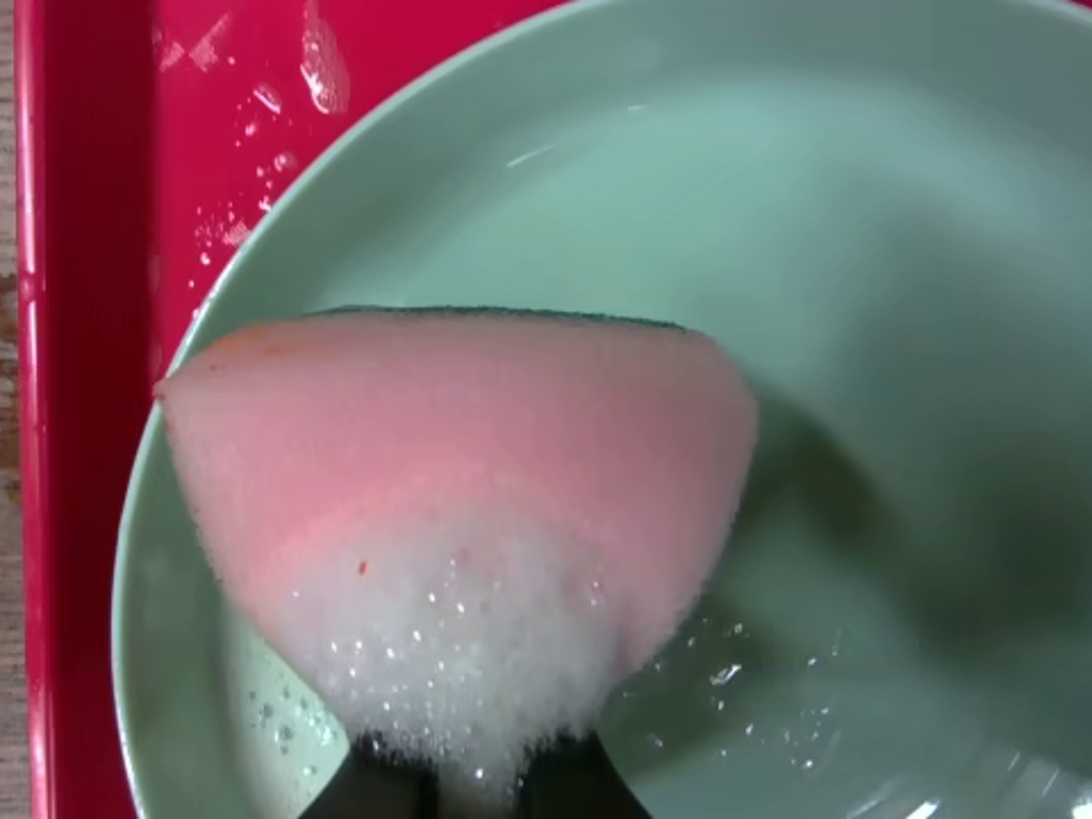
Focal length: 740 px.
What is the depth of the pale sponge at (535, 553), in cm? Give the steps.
Real size ≈ 5.5 cm
Edge pixels: (208, 553), (717, 553)
Size in the image = 717 - 208 = 509 px
Distance from the camera = focal length * real size / size in the image = 740 * 5.5 / 509 = 8.0 cm
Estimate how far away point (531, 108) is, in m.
0.101
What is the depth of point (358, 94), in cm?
11.9
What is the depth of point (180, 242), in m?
0.121
